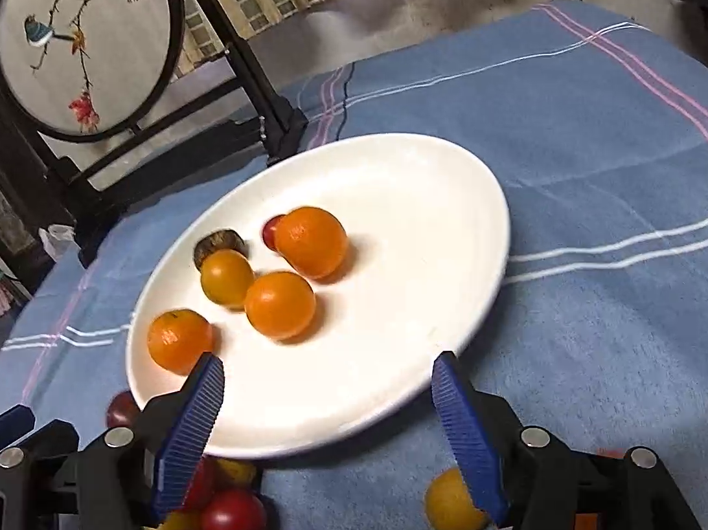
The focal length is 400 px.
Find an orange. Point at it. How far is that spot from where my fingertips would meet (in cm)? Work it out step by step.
Where the fingertips would meet: pixel (333, 366), depth ≈ 12.9 cm
Orange: pixel (278, 302), depth ≈ 21.0 cm
Forward = object depth - fingertip depth = 21.0 - 12.9 = 8.1 cm
Right of the fingertips ≈ -2.8 cm
Down from the fingertips ≈ -1.2 cm
Straight-line distance = √(forward² + right² + down²) = √(8.1² + (-2.8)² + (-1.2)²) = 8.7 cm
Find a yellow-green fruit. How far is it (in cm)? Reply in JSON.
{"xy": [451, 512], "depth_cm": 11.2}
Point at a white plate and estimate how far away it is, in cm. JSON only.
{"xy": [422, 211], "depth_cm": 25.2}
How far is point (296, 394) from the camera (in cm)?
19.7
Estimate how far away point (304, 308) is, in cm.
21.2
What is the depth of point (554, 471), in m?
0.061
